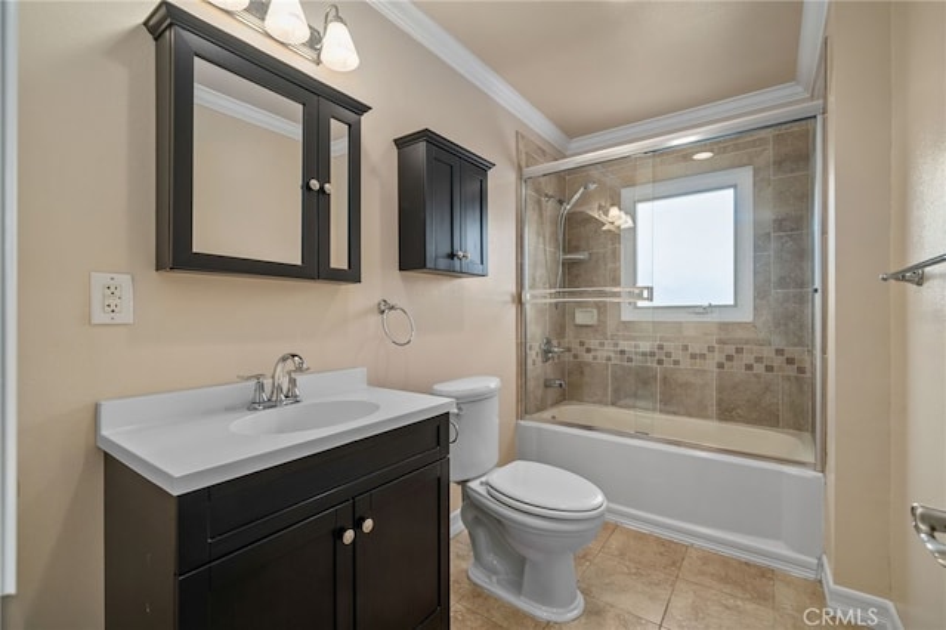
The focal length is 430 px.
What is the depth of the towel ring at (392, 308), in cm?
179.4
